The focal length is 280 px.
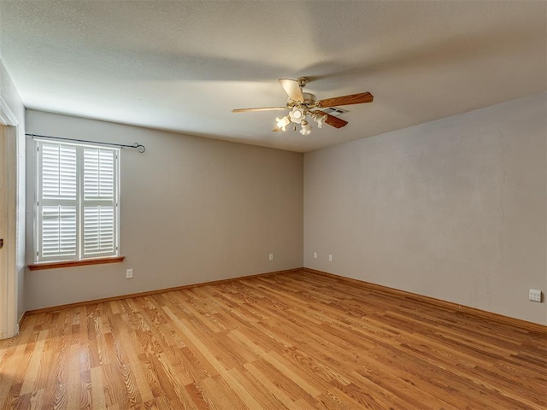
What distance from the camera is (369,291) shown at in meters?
4.40

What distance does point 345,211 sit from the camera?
5078mm

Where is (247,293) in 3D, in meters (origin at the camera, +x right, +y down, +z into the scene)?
(-0.40, 1.36, 4.27)

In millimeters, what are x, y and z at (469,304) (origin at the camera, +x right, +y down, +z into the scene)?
(2439, 1238, 3459)

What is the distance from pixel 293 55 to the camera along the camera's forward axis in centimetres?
218

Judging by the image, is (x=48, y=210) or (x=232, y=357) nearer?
(x=232, y=357)

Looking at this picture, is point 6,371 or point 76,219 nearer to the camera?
point 6,371

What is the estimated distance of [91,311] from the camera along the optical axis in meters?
3.47

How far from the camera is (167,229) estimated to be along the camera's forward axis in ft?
14.2

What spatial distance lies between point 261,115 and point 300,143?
164 centimetres

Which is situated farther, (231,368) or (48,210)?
(48,210)

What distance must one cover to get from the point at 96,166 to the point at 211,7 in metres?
3.06

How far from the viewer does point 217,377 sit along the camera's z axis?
82.9 inches

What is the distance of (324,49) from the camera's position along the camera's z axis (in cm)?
210

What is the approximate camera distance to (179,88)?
278 cm

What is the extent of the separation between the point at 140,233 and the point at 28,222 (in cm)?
126

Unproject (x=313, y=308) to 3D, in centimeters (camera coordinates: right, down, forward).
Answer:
(51, 134, 359)

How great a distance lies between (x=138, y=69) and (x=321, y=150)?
3.80m

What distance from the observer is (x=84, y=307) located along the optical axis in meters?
3.62

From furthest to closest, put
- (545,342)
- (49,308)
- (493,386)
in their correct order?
1. (49,308)
2. (545,342)
3. (493,386)

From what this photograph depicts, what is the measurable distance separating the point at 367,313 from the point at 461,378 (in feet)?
4.47

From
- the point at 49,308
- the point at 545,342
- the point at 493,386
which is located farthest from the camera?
the point at 49,308

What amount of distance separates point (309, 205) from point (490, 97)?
3438mm
